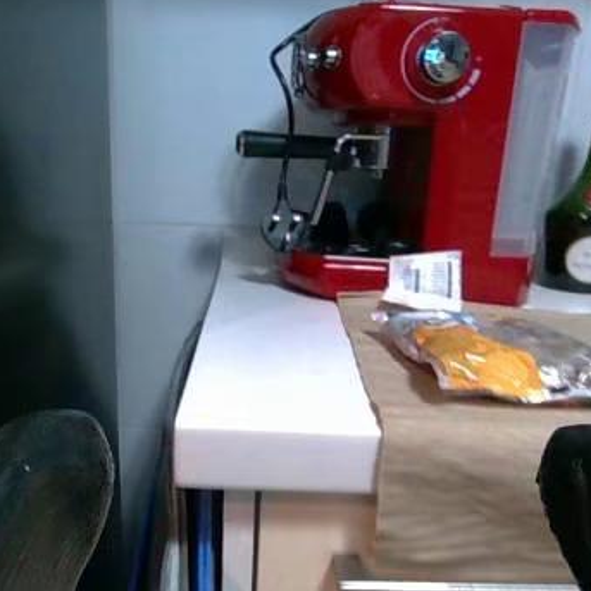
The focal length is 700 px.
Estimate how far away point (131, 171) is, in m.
0.833
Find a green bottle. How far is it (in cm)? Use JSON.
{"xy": [588, 224], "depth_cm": 77.6}
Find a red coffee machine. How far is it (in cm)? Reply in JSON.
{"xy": [443, 92], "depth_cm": 62.1}
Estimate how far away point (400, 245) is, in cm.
69.0
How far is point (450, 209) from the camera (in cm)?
66.0
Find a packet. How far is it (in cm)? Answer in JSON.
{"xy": [512, 359], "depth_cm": 41.7}
